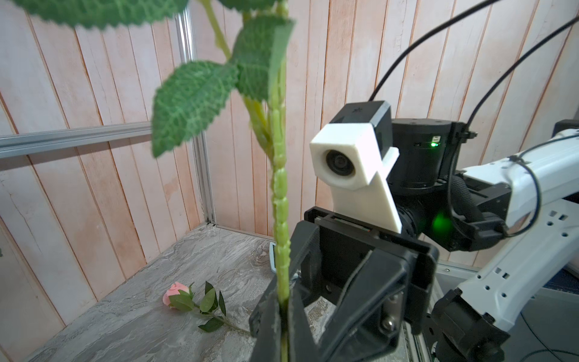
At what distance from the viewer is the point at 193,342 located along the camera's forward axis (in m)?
0.416

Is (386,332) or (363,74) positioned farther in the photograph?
(363,74)

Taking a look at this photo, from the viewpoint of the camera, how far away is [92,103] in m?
0.458

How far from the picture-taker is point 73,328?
1.439ft

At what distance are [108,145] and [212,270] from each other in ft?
1.329

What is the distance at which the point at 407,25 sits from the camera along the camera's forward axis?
1.590 ft

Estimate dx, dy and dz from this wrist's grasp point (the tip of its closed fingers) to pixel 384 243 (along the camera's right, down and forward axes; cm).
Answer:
(6.3, -1.6, 3.2)

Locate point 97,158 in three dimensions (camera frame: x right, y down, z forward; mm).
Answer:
(-443, -60, 481)

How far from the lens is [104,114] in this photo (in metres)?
0.482

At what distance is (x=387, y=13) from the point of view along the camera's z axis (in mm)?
488

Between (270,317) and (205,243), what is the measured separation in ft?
2.265

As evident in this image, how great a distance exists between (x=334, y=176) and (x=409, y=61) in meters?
0.554

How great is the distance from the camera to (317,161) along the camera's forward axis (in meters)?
0.125

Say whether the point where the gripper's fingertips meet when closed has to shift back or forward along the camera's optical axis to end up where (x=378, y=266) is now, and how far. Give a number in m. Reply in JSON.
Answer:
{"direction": "forward", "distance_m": 0.018}

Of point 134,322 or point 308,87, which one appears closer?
point 134,322

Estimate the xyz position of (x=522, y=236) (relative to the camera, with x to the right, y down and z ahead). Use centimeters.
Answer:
(37.2, 7.5, 31.5)

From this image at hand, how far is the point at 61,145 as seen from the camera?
0.393 metres

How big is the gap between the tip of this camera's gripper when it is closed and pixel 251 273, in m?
0.528

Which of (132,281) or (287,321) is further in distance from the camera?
(132,281)

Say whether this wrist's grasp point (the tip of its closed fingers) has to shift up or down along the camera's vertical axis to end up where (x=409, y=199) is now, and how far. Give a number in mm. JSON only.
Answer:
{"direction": "up", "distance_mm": 37}

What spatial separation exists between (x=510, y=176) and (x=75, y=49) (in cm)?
77.0

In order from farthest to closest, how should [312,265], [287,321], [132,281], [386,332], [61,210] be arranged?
[132,281] > [61,210] > [312,265] > [386,332] > [287,321]

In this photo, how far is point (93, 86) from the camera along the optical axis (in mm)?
454

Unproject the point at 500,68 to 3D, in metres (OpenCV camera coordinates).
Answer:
(0.495, -0.250, 0.464)

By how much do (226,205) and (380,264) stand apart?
0.771m

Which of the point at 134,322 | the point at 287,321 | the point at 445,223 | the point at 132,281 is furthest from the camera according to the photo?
the point at 132,281

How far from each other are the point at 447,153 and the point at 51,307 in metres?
0.716
